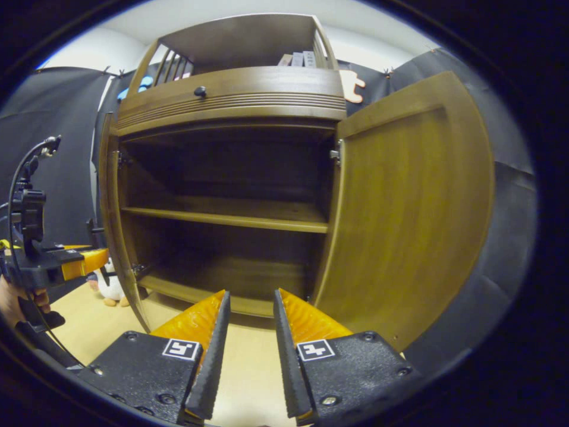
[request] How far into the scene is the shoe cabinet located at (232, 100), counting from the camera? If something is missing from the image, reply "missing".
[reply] 29.0 centimetres
